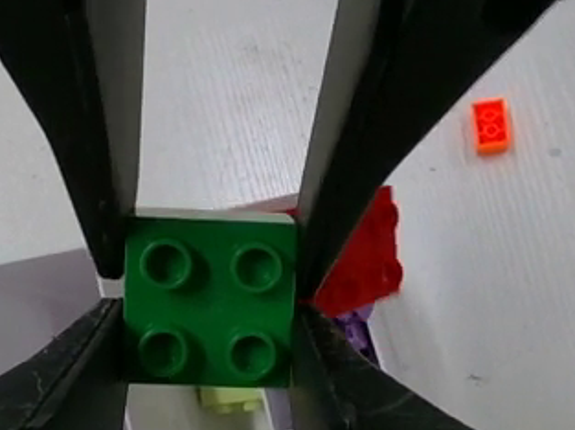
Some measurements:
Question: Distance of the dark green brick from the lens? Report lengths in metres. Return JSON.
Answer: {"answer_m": 0.131}

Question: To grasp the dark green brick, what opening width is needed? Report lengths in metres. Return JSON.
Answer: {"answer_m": 0.031}

